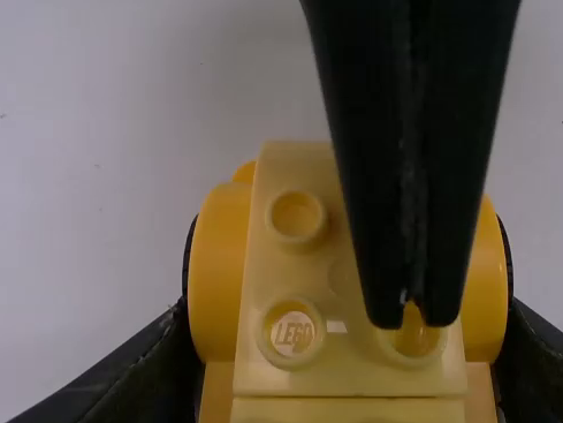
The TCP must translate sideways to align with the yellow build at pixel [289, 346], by 0.007 m left.
